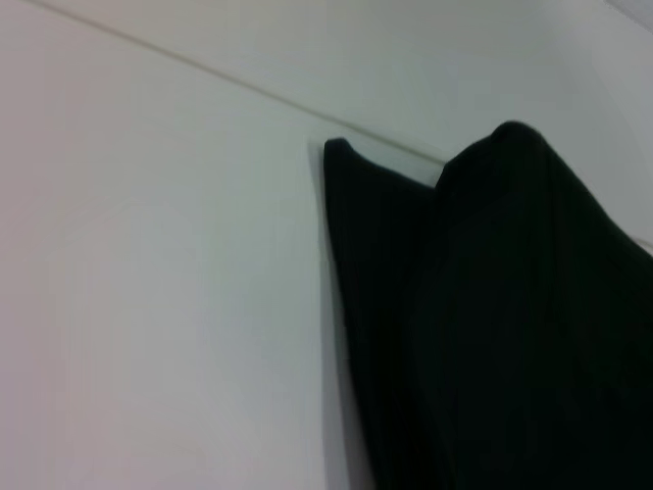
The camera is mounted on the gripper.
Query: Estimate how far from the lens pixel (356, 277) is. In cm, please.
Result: I'd estimate 26.1 cm.
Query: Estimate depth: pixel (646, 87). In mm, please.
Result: The camera is 741 mm from pixel (646, 87).
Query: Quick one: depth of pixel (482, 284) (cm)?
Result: The depth is 29.6 cm.
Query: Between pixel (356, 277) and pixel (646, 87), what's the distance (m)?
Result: It comes to 0.639 m.
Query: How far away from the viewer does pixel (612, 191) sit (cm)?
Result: Approximately 47.9 cm.
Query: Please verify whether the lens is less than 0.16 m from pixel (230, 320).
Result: nope
